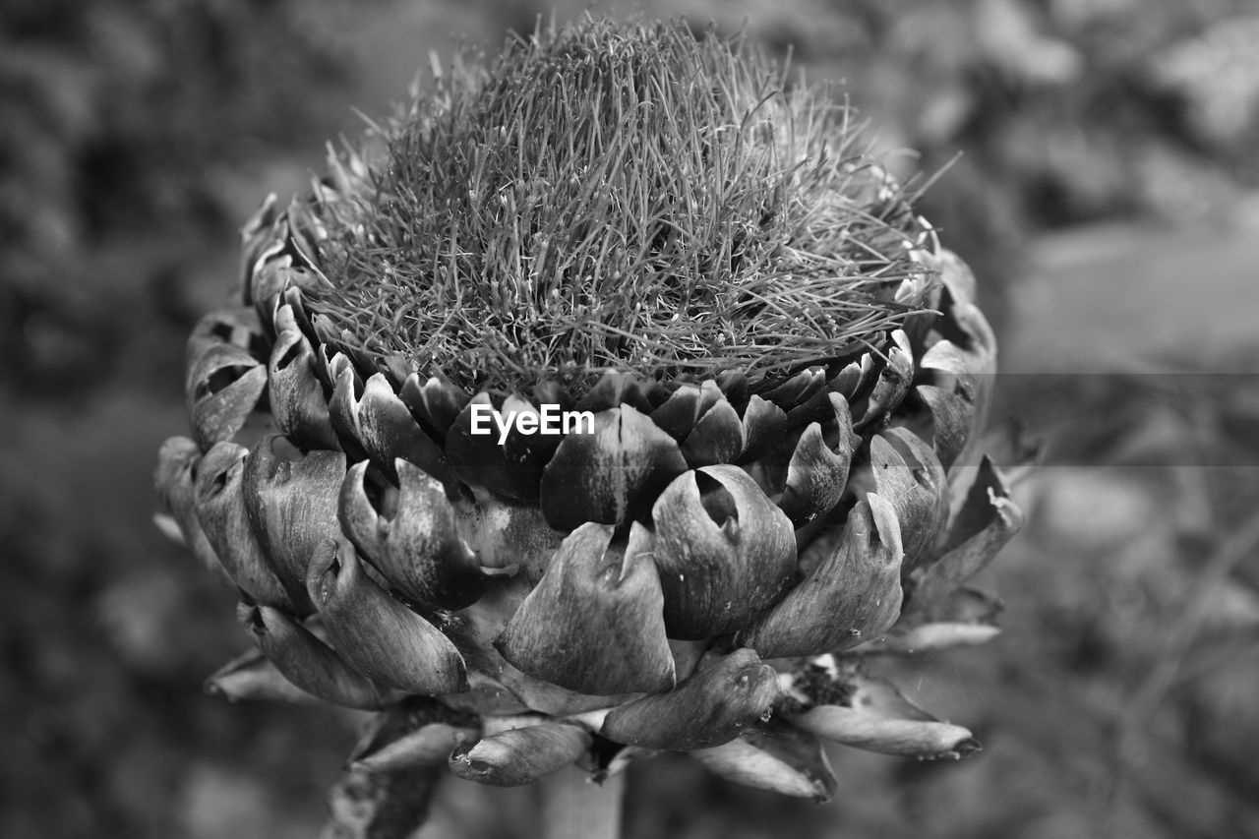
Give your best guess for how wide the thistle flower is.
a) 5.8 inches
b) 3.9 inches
b) 3.9 inches
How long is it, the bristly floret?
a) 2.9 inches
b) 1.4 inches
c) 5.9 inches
a) 2.9 inches
